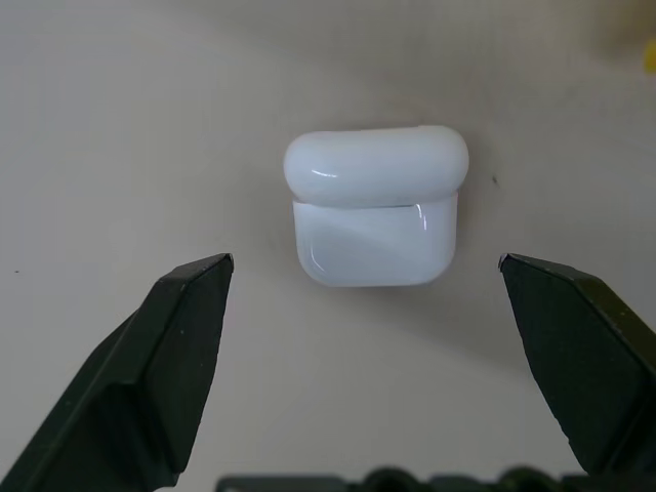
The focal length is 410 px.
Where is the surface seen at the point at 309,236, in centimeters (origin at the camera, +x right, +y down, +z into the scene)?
(-0.5, -0.4, 11.9)

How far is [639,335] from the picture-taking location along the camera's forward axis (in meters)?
0.065

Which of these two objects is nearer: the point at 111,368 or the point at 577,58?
the point at 111,368

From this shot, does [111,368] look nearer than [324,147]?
Yes

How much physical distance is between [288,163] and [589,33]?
0.091 meters

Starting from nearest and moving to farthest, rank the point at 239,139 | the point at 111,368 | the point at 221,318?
the point at 111,368
the point at 221,318
the point at 239,139

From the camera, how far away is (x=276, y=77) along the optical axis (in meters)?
0.120

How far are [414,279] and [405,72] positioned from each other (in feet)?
0.199

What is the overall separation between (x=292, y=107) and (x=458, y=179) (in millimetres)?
54

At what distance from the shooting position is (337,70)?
118 mm

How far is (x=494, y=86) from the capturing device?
0.116 m

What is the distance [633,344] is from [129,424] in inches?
3.15

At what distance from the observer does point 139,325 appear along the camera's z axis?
0.066m

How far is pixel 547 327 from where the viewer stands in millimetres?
82

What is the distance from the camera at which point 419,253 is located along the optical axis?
4.59 inches

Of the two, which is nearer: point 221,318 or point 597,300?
point 597,300

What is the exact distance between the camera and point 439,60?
0.116 m

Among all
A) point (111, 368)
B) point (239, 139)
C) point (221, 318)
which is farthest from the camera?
point (239, 139)

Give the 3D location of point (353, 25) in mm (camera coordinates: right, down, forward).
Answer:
(7, -64, 115)

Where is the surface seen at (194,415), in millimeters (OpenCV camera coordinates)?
(-25, 31, 75)

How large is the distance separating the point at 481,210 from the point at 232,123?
3.20 inches

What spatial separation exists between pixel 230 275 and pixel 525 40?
10.4 cm

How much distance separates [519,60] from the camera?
114mm
